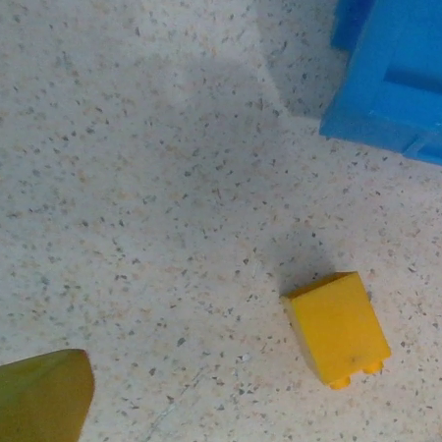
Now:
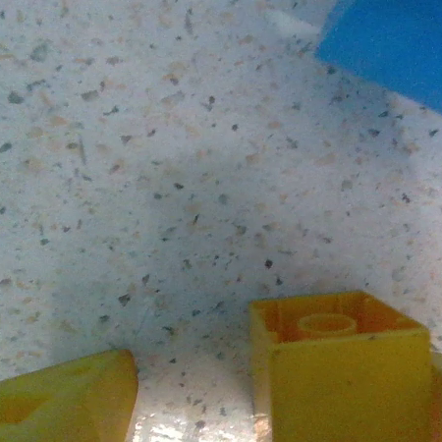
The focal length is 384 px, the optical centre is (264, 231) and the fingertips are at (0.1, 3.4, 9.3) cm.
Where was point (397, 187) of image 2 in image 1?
[371, 187]
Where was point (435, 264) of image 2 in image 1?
[401, 224]
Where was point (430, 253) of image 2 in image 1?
[397, 219]
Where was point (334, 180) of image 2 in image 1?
[339, 189]
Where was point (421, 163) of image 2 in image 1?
[382, 174]
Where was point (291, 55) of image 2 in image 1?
[307, 135]
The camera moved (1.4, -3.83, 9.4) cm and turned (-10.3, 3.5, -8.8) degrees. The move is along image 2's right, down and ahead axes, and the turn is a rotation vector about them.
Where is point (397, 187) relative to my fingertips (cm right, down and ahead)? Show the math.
In image 1: (371, 187)
Lens distortion: small
Without the rotation = (371, 187) rotated by (10.3, -3.5, 8.8) degrees = (360, 132)
Disparity in y = 132 − 187 = -55 px
Pixels from centre = 132 − 231 = -99 px
Depth = (focal length × move down − pixels from centre × move ahead) / disparity = (384 × (-3.83) − (-99) × 9.4) / (-55) = (-1470.72 − (-930.6)) / (-55) = -540.12 / (-55) = 9.8 cm
Right of the camera = (x − centre x) × depth / focal length = (397 − 264) × 9.8 / 384 = 3.4 cm
Down from the camera = (y − centre y) × depth / focal length = (187 − 231) × 9.8 / 384 = -1.1 cm
From the fingertips = (right, down, depth) − fingertips = (3.4, -1.1, 9.8) − (0.1, 3.4, 9.3) = (3.3, -4.5, 0.5) cm
Is that point where the fingertips would close? no
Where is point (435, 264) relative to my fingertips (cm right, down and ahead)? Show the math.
In image 1: (401, 224)
Lens distortion: small
Without the rotation = (401, 224) rotated by (10.3, -3.5, 8.8) degrees = (382, 174)
Disparity in y = 174 − 264 = -90 px
Pixels from centre = 174 − 231 = -57 px
Depth = (focal length × move down − pixels from centre × move ahead) / disparity = (384 × (-3.83) − (-57) × 9.4) / (-90) = (-1470.72 − (-535.8)) / (-90) = -934.92 / (-90) = 10.4 cm
Right of the camera = (x − centre x) × depth / focal length = (435 − 264) × 10.4 / 384 = 4.6 cm
Down from the camera = (y − centre y) × depth / focal length = (264 − 231) × 10.4 / 384 = 0.9 cm
From the fingertips = (right, down, depth) − fingertips = (4.6, 0.9, 10.4) − (0.1, 3.4, 9.3) = (4.5, -2.5, 1.1) cm
Is that point where the fingertips would close? no
